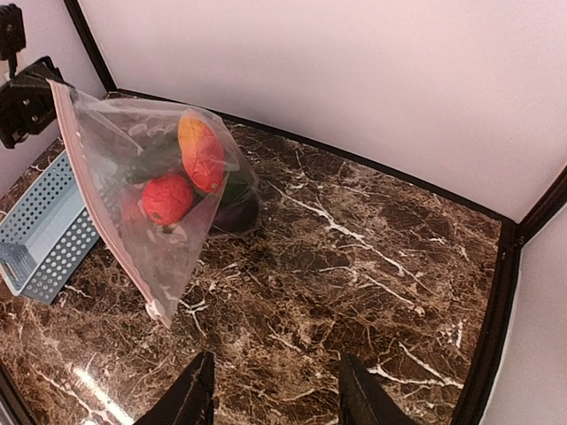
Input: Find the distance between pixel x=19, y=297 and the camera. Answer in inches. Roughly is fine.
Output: It's roughly 17 in from the lens.
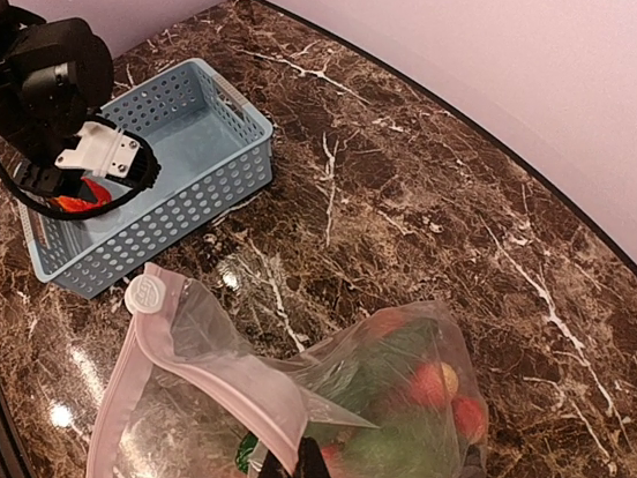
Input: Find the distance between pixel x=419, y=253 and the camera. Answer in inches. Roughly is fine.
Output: It's roughly 17 in from the lens.
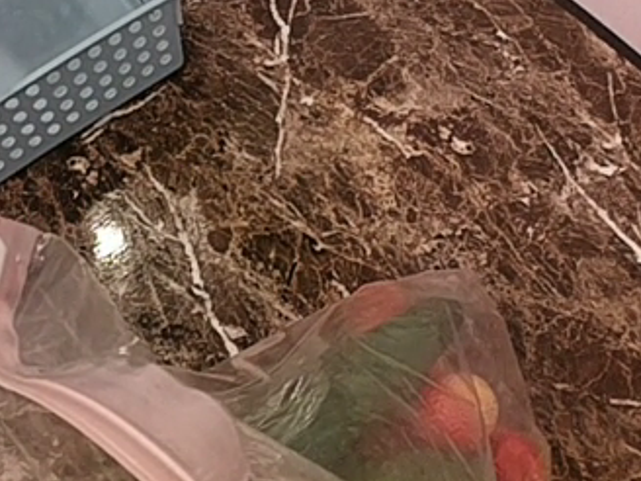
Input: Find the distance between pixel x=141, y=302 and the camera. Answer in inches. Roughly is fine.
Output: It's roughly 15 in from the lens.
